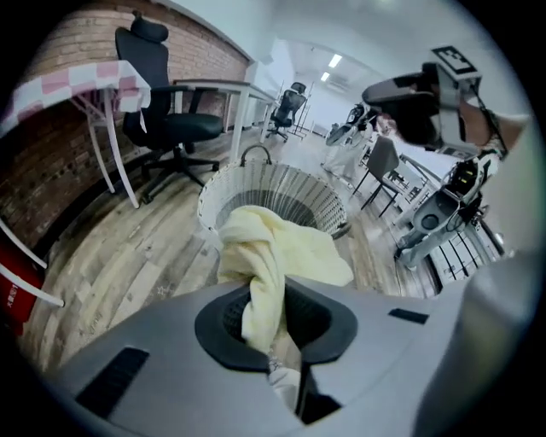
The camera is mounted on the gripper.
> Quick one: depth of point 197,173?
94.2 cm
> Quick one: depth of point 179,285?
41.3 cm
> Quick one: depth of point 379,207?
158.2 cm
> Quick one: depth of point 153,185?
60.9 cm
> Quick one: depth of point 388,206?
121.9 cm
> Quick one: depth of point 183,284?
42.1 cm
